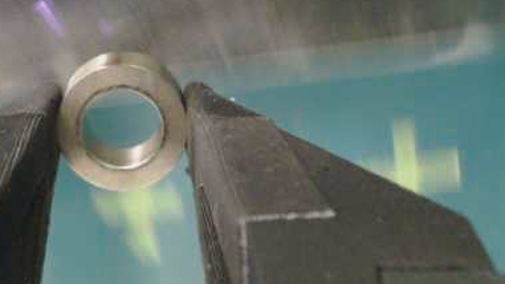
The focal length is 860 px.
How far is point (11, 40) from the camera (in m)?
0.202
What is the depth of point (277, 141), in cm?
11.7
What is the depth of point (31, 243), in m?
0.129
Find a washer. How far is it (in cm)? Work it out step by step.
Position in the image: (131, 167)
Edges: (122, 53), (122, 190)
Size in pixels = 190 − 53 = 137 px
True size ≈ 2.5 cm
Distance = focal length × true size / size in pixels = 860 × 2.5 / 137 = 15.7 cm
